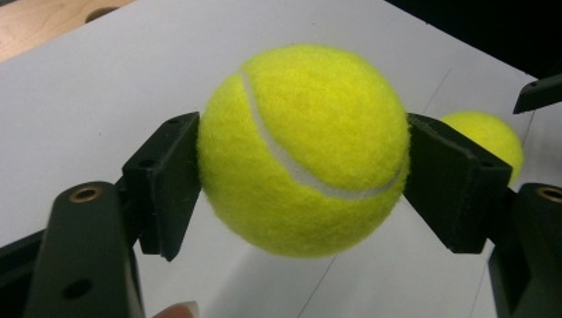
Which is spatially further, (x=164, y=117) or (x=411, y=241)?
(x=164, y=117)

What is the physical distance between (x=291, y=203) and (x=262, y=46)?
26.5cm

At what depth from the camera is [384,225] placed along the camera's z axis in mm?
219

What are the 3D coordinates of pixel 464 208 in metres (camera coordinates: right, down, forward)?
(0.048, 0.013, 0.077)

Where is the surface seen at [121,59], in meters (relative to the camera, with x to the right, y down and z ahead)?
(-0.141, -0.088, 0.263)

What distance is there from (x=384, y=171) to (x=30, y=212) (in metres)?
0.218

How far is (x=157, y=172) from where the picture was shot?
70 mm

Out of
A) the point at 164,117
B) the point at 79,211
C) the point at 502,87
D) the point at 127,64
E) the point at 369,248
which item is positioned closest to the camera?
the point at 79,211

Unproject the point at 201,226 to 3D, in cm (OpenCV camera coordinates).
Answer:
(-5.2, 4.5, 19.7)

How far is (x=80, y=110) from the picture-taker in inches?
9.02

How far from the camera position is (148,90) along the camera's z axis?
24.9 centimetres

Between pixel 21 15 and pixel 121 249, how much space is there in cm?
37.7

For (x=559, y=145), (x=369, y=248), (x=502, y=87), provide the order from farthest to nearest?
(x=502, y=87) → (x=559, y=145) → (x=369, y=248)

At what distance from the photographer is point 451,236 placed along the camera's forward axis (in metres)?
0.082

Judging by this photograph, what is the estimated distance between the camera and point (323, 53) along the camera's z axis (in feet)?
0.235

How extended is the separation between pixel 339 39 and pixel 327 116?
0.969 ft

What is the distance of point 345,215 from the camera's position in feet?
0.219

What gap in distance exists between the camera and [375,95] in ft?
0.222

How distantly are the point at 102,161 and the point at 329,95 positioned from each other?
201 mm

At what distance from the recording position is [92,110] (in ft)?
0.757

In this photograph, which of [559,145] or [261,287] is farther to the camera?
[559,145]

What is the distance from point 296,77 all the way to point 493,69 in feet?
1.234

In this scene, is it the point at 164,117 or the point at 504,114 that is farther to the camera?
the point at 504,114
